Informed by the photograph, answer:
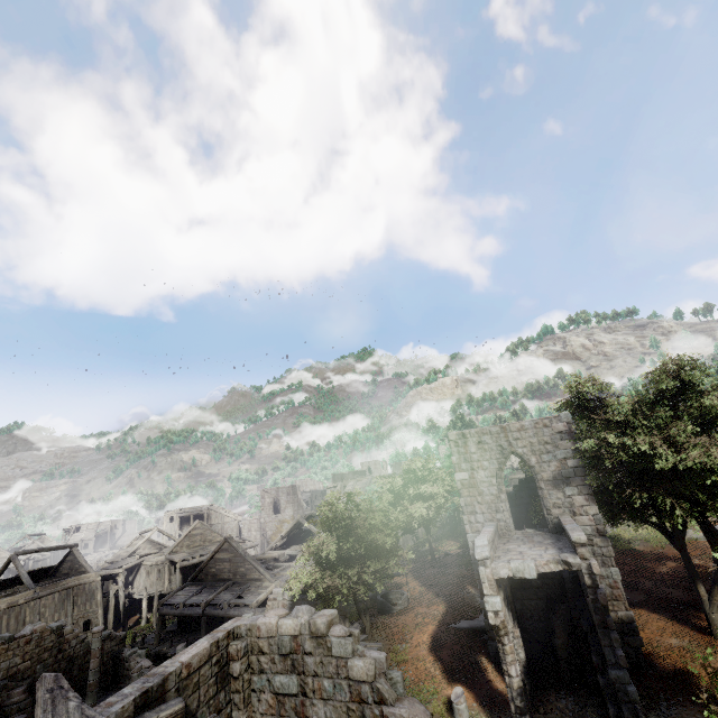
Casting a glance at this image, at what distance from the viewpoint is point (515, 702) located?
11.9 metres

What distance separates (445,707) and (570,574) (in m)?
7.29

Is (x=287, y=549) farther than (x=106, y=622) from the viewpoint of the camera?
No

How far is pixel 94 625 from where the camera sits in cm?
3281

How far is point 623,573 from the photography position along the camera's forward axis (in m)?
21.6

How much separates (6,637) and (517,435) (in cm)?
2976

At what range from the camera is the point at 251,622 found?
1016 cm

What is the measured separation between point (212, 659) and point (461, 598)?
17706 millimetres

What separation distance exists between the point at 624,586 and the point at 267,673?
20.9m

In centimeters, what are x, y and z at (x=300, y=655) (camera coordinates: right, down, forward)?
(-153, 772, 934)

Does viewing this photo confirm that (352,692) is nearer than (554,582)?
Yes

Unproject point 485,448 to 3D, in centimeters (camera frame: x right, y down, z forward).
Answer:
(660, 467, 1878)

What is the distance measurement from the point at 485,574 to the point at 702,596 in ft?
37.3

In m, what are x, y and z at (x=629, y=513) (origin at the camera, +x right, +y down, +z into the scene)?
(12.49, 7.11, 16.55)

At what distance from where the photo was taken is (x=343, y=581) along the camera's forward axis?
17.4 metres

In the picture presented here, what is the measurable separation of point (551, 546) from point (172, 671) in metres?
13.4

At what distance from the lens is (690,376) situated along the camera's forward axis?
16.0 meters

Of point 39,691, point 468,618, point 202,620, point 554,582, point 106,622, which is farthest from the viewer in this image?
point 106,622

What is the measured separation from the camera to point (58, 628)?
21.7m

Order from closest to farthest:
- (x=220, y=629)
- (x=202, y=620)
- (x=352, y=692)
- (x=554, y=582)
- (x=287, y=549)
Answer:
(x=352, y=692) < (x=220, y=629) < (x=554, y=582) < (x=202, y=620) < (x=287, y=549)

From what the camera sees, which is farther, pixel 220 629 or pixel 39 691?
pixel 220 629

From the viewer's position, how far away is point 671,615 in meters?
17.1

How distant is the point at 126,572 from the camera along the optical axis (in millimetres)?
40781
